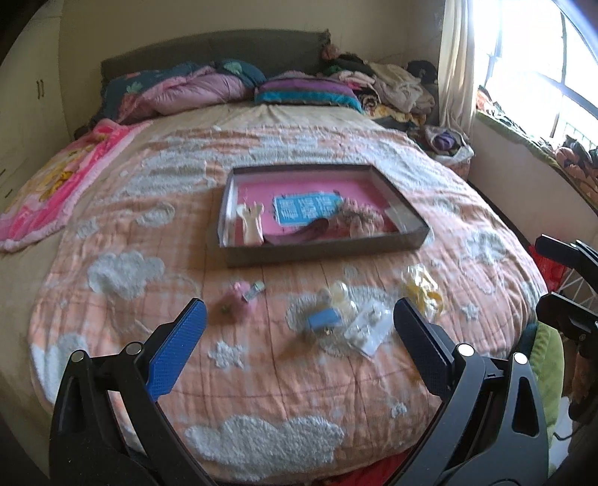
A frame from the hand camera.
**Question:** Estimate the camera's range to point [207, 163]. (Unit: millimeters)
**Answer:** 494 millimeters

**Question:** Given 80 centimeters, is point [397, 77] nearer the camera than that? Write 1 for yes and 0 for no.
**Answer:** 0

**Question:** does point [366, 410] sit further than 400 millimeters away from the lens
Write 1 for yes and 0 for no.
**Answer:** 0

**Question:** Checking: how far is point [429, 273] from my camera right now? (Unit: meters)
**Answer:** 0.297 meters

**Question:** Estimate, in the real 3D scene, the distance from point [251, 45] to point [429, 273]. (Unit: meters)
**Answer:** 2.141 meters

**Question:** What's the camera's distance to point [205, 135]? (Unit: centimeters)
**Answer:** 64.0 centimeters

